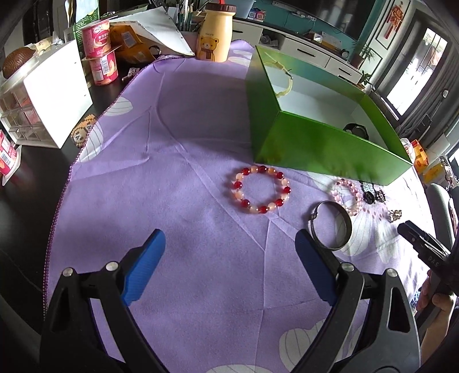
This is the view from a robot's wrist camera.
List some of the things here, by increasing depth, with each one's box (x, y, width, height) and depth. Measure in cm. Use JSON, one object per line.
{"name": "dark metal bangle", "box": [310, 201, 42, 50], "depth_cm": 17.4}
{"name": "pink snack cup", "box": [89, 49, 29, 37], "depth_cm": 20.0}
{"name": "pink beaded bracelet", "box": [331, 178, 32, 38], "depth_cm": 20.2}
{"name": "black watch", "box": [343, 123, 26, 17], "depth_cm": 25.7}
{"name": "green box", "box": [246, 46, 166, 139], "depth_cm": 26.7}

